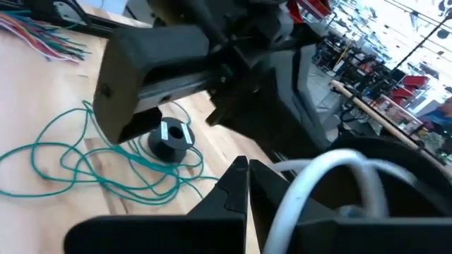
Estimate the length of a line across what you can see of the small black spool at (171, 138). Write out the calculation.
True span ≈ 6.9 cm
Edge pixels: (158, 156), (184, 123)
Span in pixels = sqrt((184 - 158)^2 + (156 - 123)^2) = 42 px
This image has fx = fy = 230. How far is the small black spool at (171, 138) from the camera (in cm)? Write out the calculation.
Distance from the camera = focal length * true span / span in pixels = 230 * 6.9 / 42 = 37.8 cm
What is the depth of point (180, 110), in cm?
49.1
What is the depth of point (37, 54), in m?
0.39
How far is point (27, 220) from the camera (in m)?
0.22
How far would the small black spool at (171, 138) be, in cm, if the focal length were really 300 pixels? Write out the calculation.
Distance from the camera = focal length * true span / span in pixels = 300 * 6.9 / 42 = 49.3 cm
